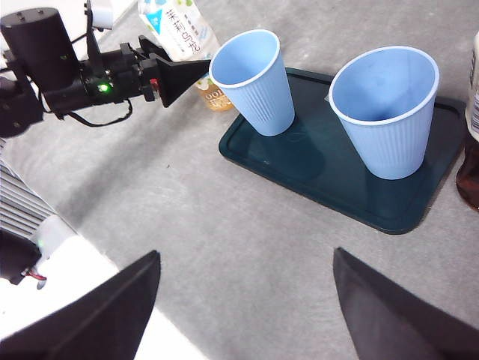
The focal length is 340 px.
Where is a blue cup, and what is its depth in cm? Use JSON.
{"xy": [247, 67], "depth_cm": 41.1}
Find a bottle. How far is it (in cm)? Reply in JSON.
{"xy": [468, 174], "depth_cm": 27.3}
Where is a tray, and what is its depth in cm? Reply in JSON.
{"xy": [311, 159], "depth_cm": 39.8}
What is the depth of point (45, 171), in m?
0.635
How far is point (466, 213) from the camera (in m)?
0.303
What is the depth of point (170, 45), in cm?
41.0
